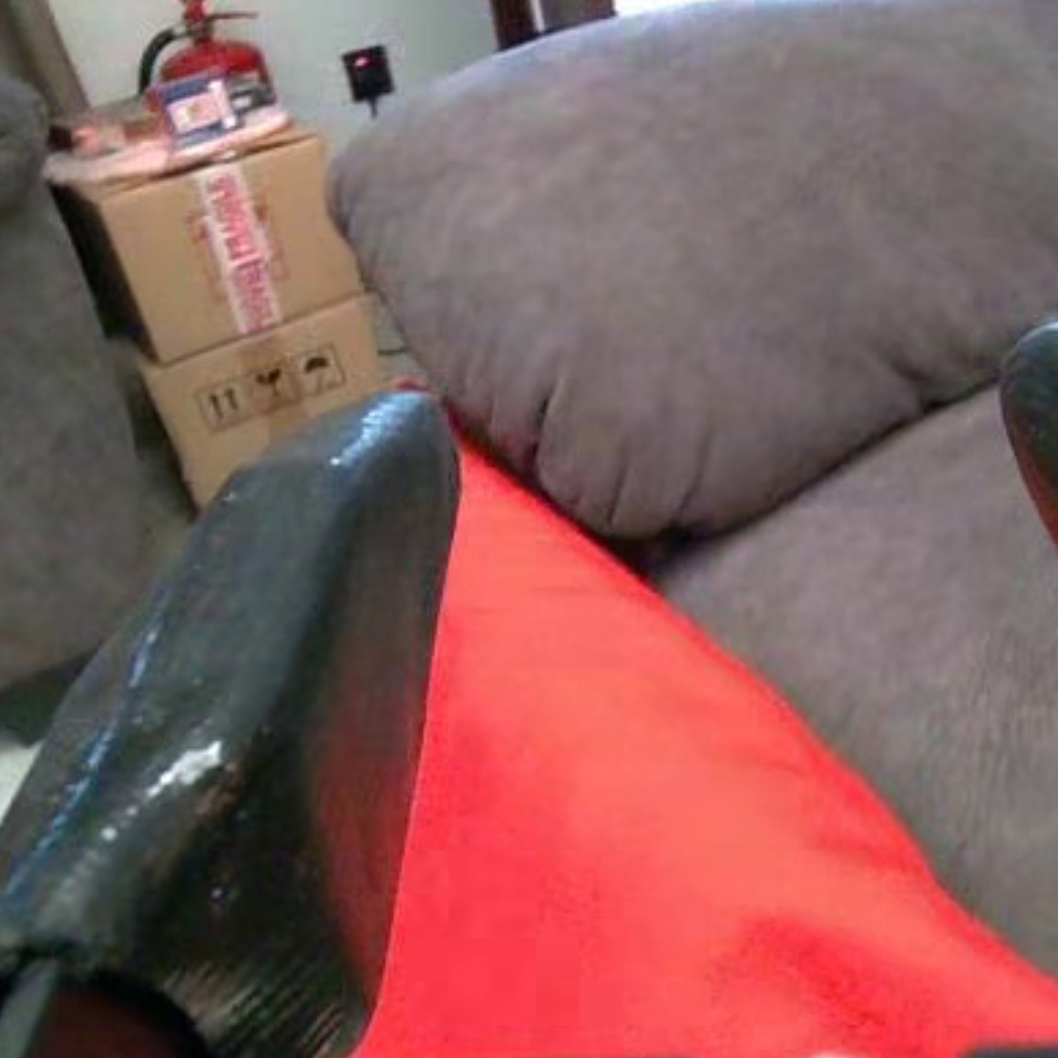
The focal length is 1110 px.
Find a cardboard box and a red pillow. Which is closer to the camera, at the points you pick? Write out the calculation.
Cardboard box: at (231, 400), depth ≈ 114.2 cm
Red pillow: at (652, 873), depth ≈ 26.3 cm
Comparison: 26.3 < 114.2
Answer: red pillow
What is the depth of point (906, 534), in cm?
37.6
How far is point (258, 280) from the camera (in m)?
1.115
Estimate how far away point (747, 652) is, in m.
0.374
